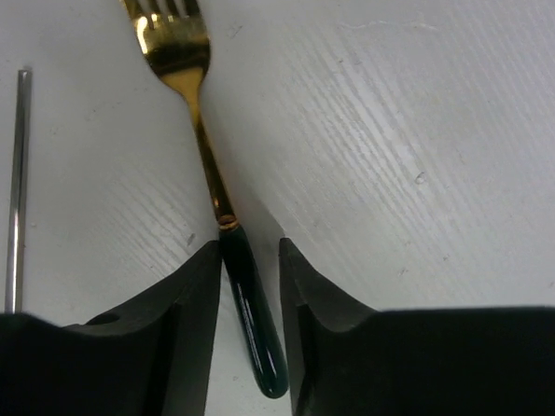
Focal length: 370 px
how far forward must the claw go to be level with the gold fork near column 176, row 51

4.0 cm in the pointing direction.

The gold fork near column 176, row 51 sits on which side of the fingers, left or right?

The answer is left.

